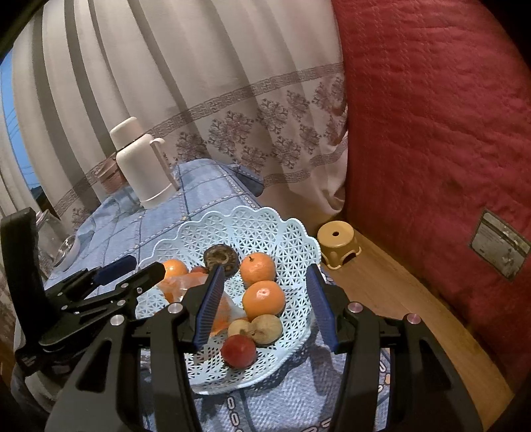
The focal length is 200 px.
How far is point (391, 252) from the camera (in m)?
0.890
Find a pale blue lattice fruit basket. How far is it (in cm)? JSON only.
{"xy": [249, 230], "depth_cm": 25.8}
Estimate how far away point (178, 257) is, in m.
0.252
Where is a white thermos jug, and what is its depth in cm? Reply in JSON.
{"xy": [141, 161], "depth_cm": 42.9}
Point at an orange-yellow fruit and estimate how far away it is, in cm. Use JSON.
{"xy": [264, 297], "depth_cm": 17.6}
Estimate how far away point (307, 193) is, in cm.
93.6
